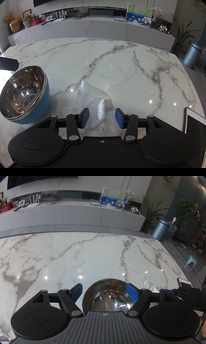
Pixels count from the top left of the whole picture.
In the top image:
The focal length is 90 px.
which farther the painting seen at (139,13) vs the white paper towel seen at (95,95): painting
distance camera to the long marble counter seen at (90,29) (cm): 119
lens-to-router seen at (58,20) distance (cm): 113
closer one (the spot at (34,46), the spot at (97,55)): spot at (97,55)
